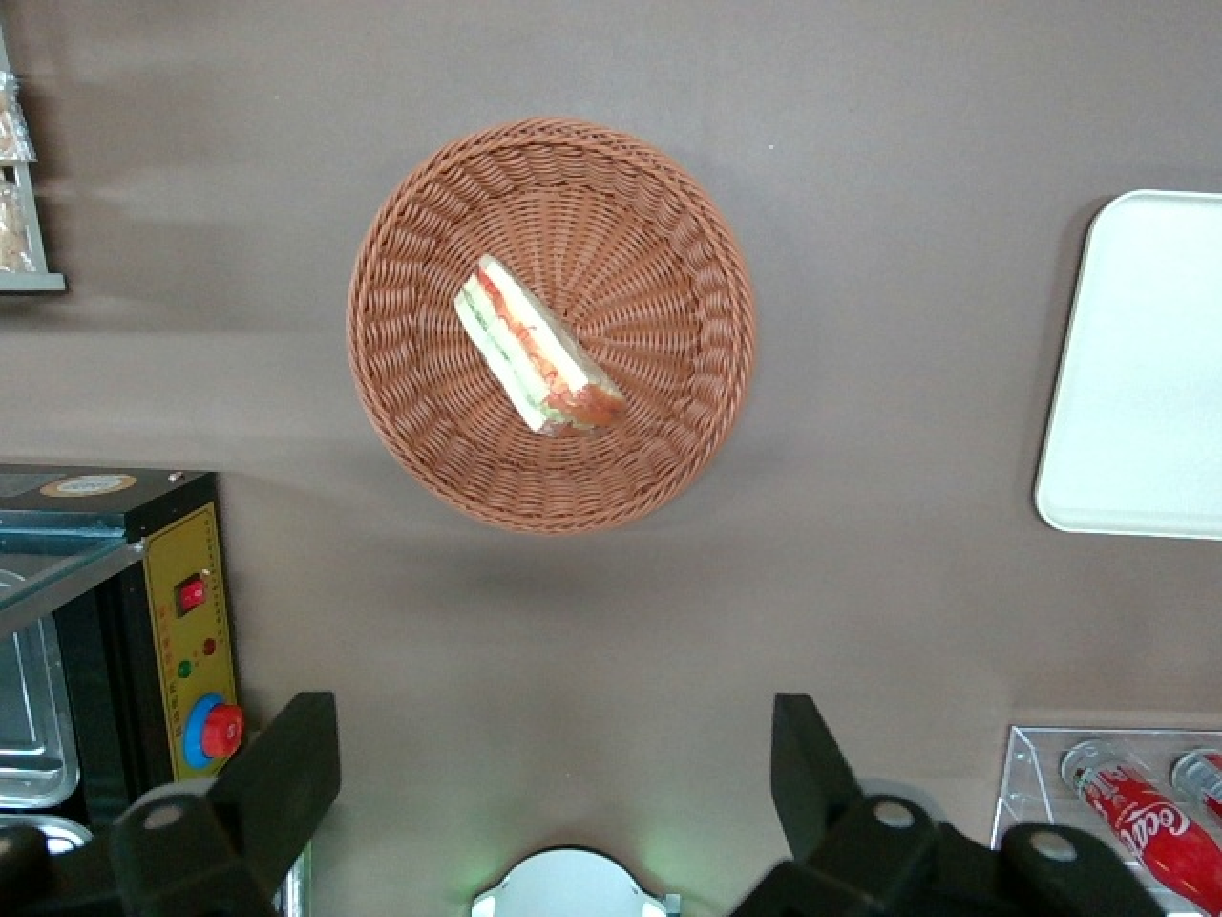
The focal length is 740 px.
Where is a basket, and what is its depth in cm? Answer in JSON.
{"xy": [604, 228], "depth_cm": 54.7}
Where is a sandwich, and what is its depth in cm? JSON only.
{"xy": [562, 392], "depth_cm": 46.7}
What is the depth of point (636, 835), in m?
0.696
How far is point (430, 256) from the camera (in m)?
0.555
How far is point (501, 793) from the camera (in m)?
0.687
